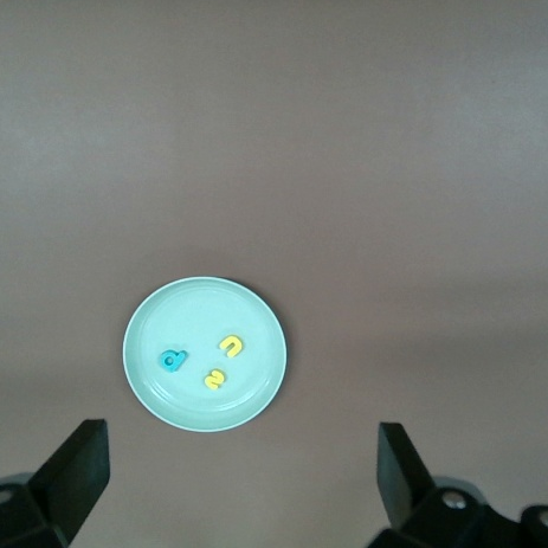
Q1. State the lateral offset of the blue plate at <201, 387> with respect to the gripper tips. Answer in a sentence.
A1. The lateral move that lines the hand up with the blue plate at <201, 387> is 82 millimetres left.

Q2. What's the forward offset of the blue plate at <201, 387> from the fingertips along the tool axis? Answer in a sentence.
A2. Moving straight along its axis, the tool tip reaches the level of the blue plate at <201, 387> after 407 millimetres.

